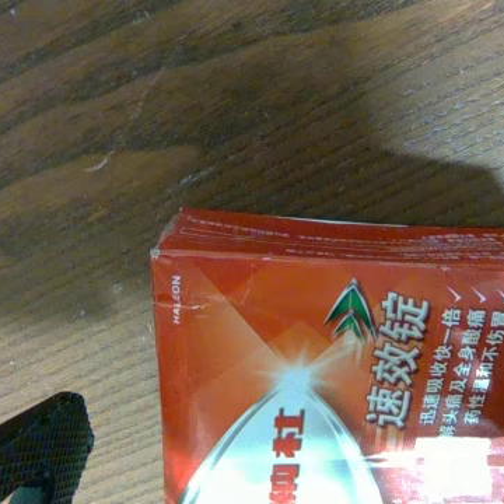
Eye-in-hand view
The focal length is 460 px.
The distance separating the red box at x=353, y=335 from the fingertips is 24mm.
